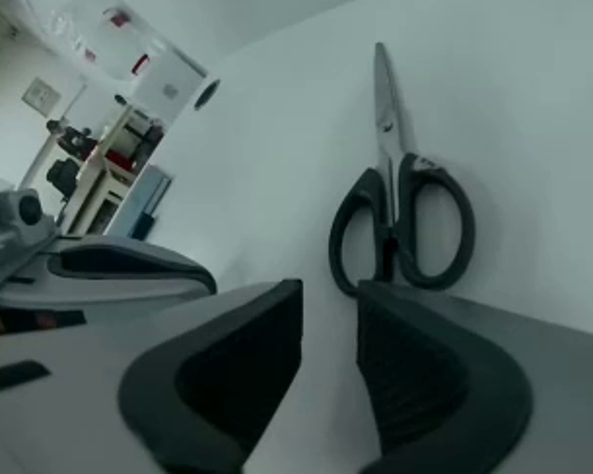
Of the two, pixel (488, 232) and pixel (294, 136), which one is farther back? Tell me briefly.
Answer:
pixel (294, 136)
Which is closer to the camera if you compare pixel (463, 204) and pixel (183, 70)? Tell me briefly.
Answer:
pixel (463, 204)
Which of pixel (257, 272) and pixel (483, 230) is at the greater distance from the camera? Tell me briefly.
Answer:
My answer is pixel (257, 272).
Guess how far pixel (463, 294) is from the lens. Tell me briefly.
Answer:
Somewhere near 101 mm.
